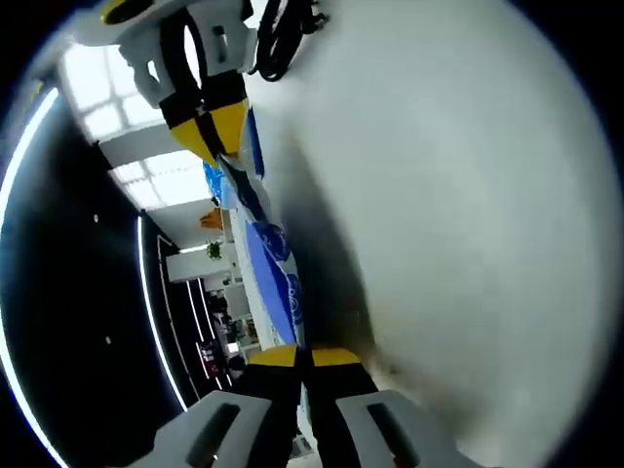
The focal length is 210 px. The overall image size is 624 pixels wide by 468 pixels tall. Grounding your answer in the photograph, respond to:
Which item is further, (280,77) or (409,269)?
(280,77)

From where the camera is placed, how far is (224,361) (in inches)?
125.27

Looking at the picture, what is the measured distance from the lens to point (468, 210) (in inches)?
1.86

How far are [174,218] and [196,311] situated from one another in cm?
261.1

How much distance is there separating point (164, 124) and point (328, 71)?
332.1 centimetres

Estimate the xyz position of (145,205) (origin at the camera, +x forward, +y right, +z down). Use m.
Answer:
(3.762, -3.916, -1.005)

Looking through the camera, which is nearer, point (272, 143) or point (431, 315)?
point (431, 315)

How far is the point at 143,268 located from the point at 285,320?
4.72 metres

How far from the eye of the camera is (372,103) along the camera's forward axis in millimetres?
70

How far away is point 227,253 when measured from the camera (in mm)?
3501

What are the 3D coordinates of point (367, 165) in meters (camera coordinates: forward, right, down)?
(0.084, 0.026, -0.036)

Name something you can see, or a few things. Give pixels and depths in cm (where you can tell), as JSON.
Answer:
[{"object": "black cable", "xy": [283, 35]}, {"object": "white table", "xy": [458, 223], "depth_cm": 5.1}]

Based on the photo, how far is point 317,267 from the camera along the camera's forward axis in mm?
153

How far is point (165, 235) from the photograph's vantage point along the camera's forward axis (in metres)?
5.14

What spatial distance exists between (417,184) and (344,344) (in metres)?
0.12

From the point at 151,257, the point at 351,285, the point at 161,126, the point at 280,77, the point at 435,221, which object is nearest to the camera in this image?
the point at 435,221

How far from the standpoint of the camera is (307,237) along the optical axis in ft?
0.52

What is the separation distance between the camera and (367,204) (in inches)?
3.55
